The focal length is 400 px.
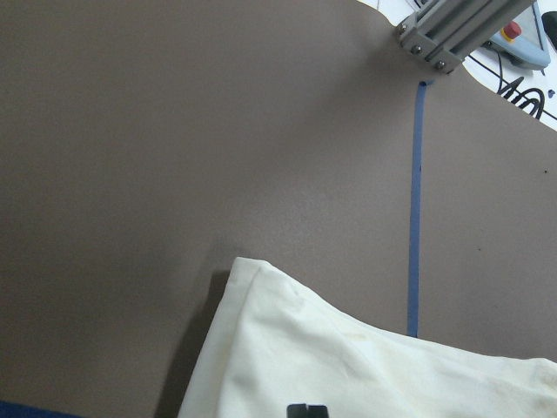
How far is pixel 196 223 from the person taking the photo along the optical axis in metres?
0.245

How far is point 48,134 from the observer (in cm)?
22.5

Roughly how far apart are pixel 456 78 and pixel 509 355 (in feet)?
0.926

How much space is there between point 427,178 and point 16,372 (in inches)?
12.65

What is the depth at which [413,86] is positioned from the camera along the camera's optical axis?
15.65 inches

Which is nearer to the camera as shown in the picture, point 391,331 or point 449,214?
point 391,331

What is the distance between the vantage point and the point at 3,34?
0.234 metres

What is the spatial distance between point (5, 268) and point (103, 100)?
112mm

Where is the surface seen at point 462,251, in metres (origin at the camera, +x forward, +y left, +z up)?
(0.342, -0.155, -0.034)

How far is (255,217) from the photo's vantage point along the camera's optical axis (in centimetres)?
26.5

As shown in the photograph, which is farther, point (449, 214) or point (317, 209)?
point (449, 214)

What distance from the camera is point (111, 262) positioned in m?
0.215

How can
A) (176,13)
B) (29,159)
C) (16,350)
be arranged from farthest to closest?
(176,13) > (29,159) > (16,350)

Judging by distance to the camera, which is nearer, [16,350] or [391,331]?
[16,350]

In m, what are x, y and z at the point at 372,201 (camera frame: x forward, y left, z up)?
(0.317, -0.073, 0.008)

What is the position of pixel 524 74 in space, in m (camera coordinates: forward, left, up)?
(0.746, -0.454, 0.253)

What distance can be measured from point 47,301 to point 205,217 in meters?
0.095

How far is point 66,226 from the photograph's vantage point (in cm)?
21.2

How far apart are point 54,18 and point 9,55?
4.0 cm

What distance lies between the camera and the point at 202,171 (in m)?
0.260

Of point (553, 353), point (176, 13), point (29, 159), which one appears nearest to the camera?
point (29, 159)

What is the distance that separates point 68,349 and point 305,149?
20.0 centimetres

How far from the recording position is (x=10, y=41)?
0.769 feet
